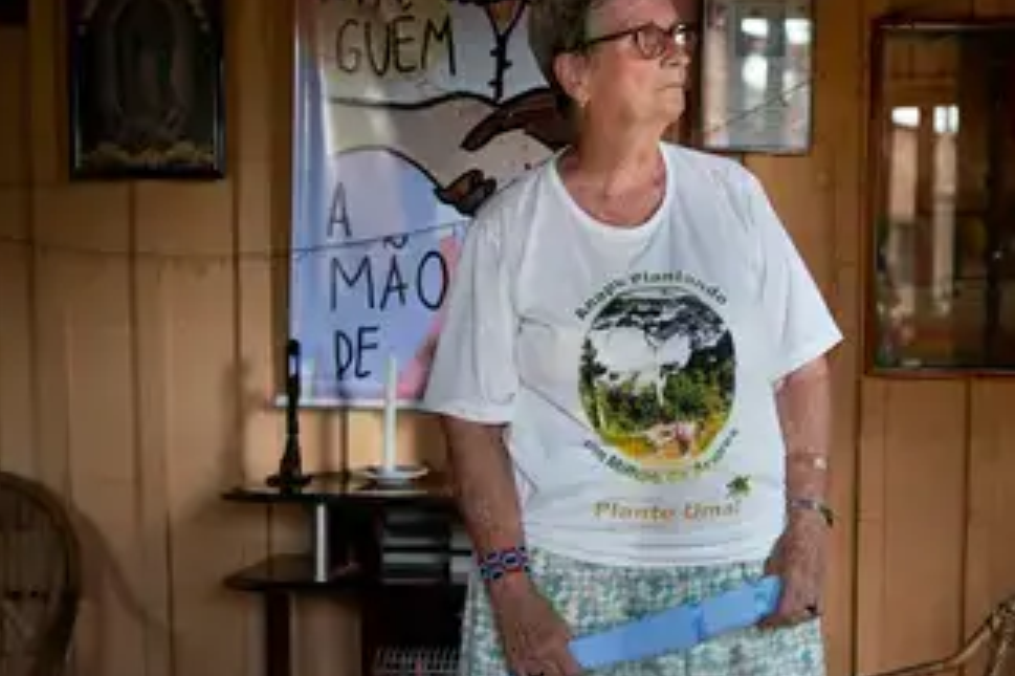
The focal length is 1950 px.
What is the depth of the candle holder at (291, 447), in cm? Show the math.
Opposite edges: (299, 342), (279, 491)
Actual span ≈ 29.7 cm
Span in pixels = √((299 - 279)² + (491 - 342)²) = 150 px
Depth = focal length · actual span / span in pixels = 1950 · 29.7 / 150 = 386.1 cm
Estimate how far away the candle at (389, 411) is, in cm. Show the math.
Opposite edges: (394, 360), (384, 478)
Actual span ≈ 22.8 cm
Span in pixels = √((394 - 384)² + (478 - 360)²) = 118 px
Depth = focal length · actual span / span in pixels = 1950 · 22.8 / 118 = 376.8 cm
